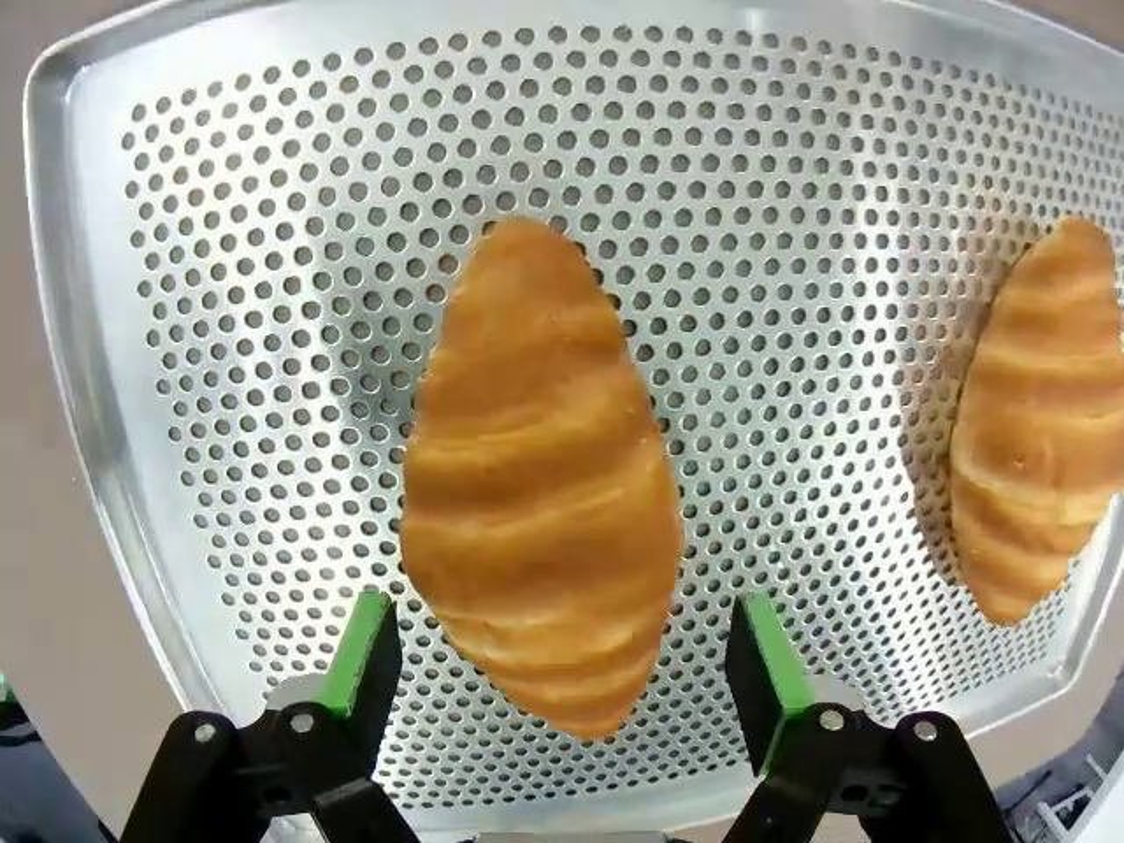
(1) How far is the croissant from me, looking through this camera? Reply in plain English.
Solution: It's roughly 13.1cm from the lens.
(2) Determine whether the croissant is wider than 10cm. Answer yes or no.
Solution: no
